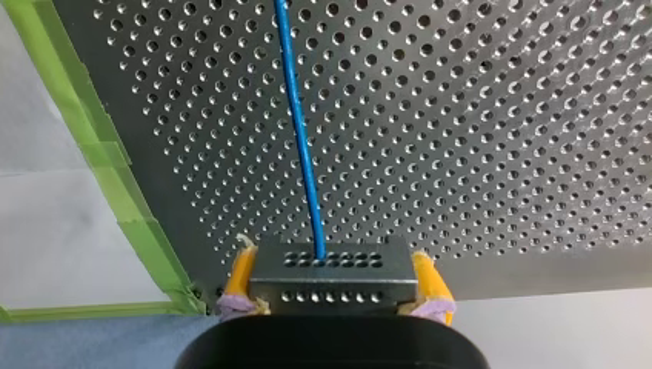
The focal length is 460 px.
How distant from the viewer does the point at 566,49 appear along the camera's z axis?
0.310 meters

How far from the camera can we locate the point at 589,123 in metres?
0.340

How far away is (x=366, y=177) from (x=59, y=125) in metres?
0.265

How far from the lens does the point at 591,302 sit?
1.498 feet

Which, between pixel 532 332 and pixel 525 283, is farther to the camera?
pixel 532 332

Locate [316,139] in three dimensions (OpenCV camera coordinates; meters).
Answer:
(-0.010, -0.048, 0.378)

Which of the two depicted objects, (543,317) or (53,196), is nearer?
(53,196)

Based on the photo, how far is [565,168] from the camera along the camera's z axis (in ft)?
1.212

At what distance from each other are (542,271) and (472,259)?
0.212 feet

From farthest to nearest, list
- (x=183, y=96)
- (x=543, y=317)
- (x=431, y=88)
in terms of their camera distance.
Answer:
(x=543, y=317), (x=183, y=96), (x=431, y=88)

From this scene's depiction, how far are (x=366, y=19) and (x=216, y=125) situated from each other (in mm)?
148

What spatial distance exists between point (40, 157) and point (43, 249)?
0.428 feet

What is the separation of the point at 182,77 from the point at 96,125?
95mm

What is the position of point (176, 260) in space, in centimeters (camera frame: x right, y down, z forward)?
(-16.0, 6.6, 48.9)

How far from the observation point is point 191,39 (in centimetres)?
33.4

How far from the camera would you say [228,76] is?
1.151ft

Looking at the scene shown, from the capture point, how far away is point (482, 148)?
36.2cm

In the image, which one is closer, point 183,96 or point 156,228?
point 183,96

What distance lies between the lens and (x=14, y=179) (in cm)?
44.1

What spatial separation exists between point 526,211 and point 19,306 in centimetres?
59.2

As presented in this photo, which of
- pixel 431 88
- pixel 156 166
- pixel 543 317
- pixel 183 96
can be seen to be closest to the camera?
pixel 431 88

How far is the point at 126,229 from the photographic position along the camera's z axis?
1.524 feet

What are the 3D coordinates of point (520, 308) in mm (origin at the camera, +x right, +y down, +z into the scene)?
(199, 114, 479)
